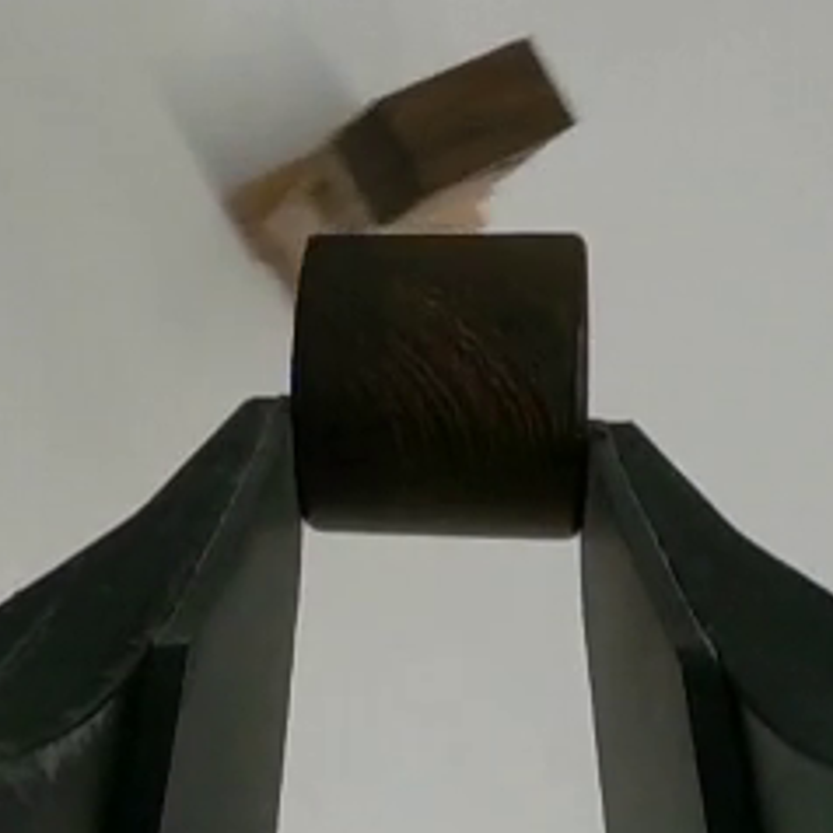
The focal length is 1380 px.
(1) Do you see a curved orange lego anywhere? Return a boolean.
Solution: False
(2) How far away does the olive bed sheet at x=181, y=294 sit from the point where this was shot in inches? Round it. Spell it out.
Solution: Not in the image.
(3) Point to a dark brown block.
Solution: x=439, y=383
